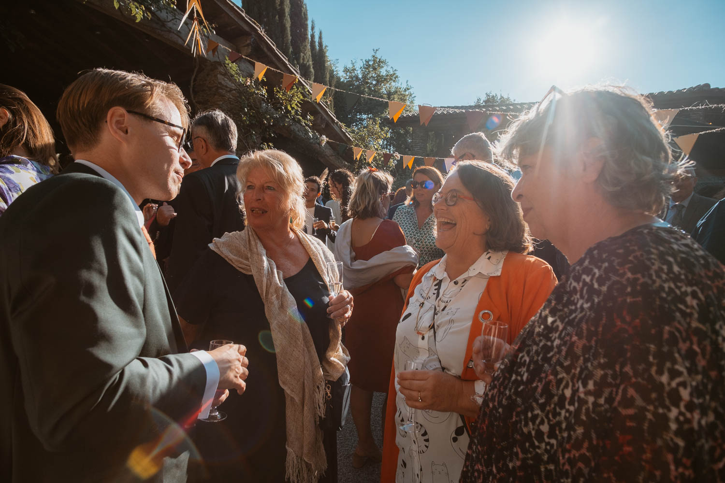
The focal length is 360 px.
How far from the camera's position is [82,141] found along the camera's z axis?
1.23 meters

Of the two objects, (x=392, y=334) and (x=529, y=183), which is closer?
(x=529, y=183)

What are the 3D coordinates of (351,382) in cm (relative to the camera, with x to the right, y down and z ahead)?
(-10, 128, 324)

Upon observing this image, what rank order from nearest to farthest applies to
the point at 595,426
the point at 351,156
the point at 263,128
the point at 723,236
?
the point at 595,426
the point at 723,236
the point at 263,128
the point at 351,156

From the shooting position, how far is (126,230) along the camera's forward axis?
102cm

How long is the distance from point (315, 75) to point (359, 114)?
535 centimetres

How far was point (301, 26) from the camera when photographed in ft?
92.9

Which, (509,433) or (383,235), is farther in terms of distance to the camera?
(383,235)

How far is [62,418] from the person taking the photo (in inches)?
33.9

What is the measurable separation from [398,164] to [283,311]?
77.2ft

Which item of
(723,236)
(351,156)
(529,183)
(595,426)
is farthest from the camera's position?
(351,156)

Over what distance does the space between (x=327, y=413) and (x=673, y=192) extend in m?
1.91

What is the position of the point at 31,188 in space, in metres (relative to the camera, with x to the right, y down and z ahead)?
(-0.89, -0.14, 0.96)

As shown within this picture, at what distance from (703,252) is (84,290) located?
1549mm

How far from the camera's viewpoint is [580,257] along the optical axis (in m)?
1.13

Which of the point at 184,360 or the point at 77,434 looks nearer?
the point at 77,434

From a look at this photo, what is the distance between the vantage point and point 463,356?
1.64 m

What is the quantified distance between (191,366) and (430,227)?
2850 mm

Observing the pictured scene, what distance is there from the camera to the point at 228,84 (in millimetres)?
6375

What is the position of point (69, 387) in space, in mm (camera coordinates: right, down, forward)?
(-697, 348, 853)

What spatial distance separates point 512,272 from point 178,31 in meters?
6.01

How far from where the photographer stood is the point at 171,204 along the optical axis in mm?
4266

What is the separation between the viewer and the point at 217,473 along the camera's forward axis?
1.84 meters
